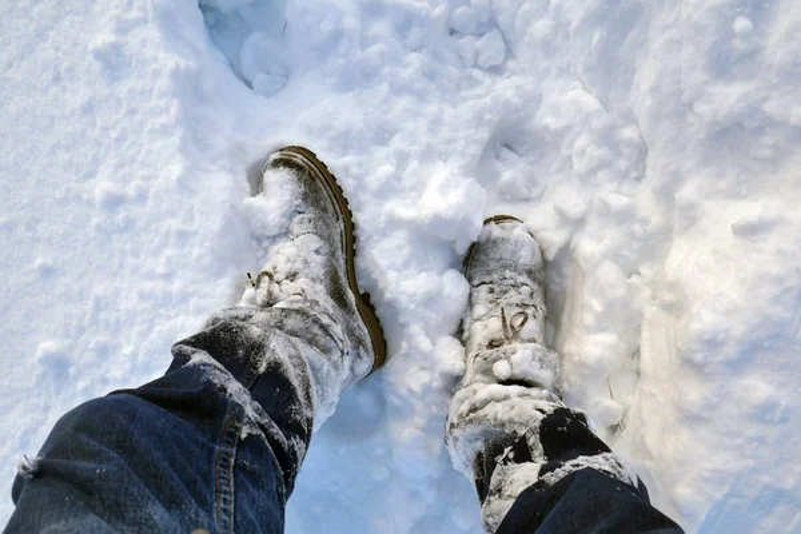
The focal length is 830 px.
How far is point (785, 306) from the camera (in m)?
0.847
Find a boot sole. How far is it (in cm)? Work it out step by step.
Position in the image: (347, 247)
Edge pixels: (307, 148), (385, 359)
Size in pixels = √((385 - 307)² + (359 - 148)²) = 225 px
True size ≈ 28.0 cm
Distance from the camera = focal length · true size / size in pixels = 830 · 28.0 / 225 = 103.3 cm
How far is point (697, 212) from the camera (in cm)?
93.4
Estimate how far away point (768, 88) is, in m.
0.870
